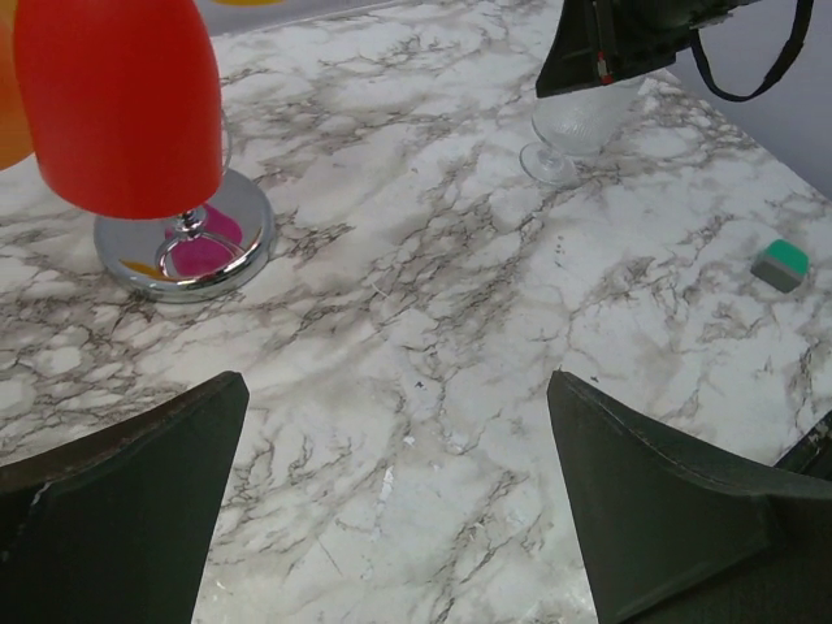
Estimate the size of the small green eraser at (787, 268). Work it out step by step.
Physical span ≈ 4.8 cm
Endpoints: (760, 252), (803, 278)
Span in the image = sqrt((803 - 760)^2 + (278 - 252)^2) = 50 px
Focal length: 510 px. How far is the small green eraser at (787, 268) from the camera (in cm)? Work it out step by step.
Distance = focal length * physical span / span in the image = 510 * 4.8 / 50 = 49.0 cm
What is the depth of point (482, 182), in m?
0.544
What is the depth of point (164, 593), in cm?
10.2
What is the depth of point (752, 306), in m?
0.514
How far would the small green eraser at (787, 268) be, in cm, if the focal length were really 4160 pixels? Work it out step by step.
Distance = focal length * physical span / span in the image = 4160 * 4.8 / 50 = 399.4 cm
